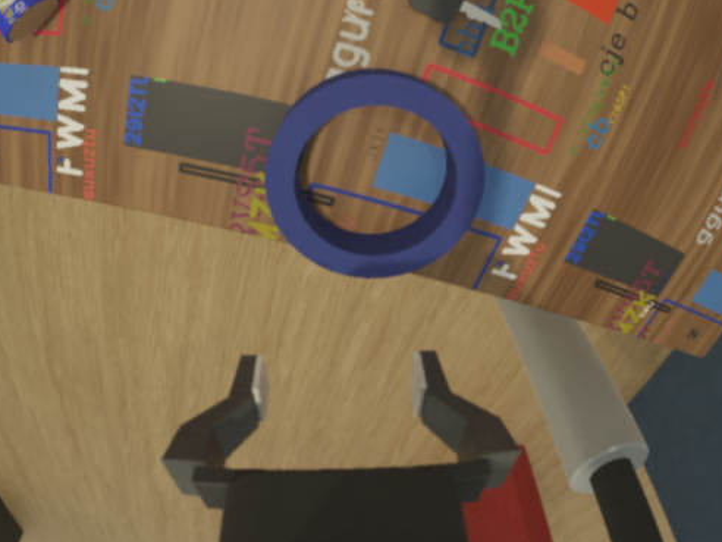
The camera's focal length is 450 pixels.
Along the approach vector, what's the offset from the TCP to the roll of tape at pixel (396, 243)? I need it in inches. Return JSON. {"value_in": 3.5}
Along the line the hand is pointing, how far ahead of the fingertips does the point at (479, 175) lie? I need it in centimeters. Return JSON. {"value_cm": 8.0}
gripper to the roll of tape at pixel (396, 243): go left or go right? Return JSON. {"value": "right"}
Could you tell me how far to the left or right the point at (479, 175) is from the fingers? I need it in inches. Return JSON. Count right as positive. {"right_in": 2.6}
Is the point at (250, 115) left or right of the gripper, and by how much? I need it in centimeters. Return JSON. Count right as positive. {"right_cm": -4.1}
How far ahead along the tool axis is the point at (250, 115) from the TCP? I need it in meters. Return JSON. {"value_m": 0.107}
